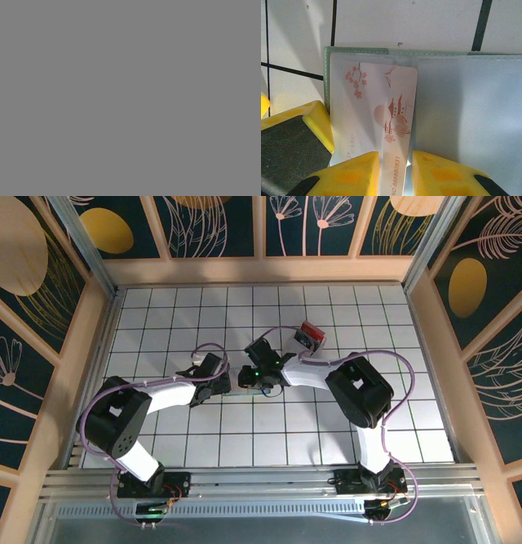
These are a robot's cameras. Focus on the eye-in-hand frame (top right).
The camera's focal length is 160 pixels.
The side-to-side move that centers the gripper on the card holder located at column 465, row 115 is 3.4 cm right.
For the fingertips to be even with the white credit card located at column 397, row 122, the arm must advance 0.9 cm.
